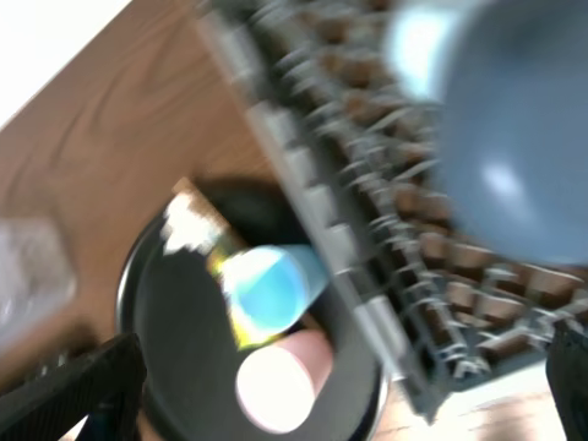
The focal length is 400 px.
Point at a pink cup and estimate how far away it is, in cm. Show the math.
Location: (284, 369)
Opposite edges: (246, 357), (317, 394)
Apparent size = sqrt((317 - 246)**2 + (394 - 357)**2) = 80 px
Physical size ~ 7.5 cm
Depth = focal length * physical size / apparent size = 400 * 7.5 / 80 = 37.5 cm
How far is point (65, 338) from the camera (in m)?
0.579
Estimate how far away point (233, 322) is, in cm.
47.6
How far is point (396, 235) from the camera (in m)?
0.393
